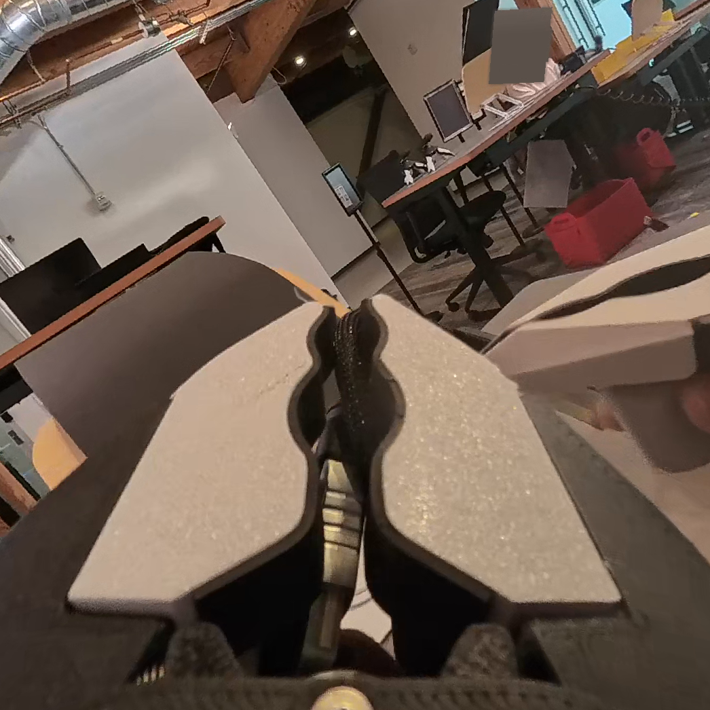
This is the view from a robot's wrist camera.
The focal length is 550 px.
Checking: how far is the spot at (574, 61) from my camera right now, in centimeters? 283.0 centimeters
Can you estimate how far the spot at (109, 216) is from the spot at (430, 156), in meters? 3.005 meters
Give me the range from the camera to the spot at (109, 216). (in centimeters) 450.3 centimeters
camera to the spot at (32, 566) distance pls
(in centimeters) 6.6 centimeters
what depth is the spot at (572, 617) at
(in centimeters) 6.3 centimeters
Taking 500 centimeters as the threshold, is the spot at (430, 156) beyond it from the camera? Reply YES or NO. NO
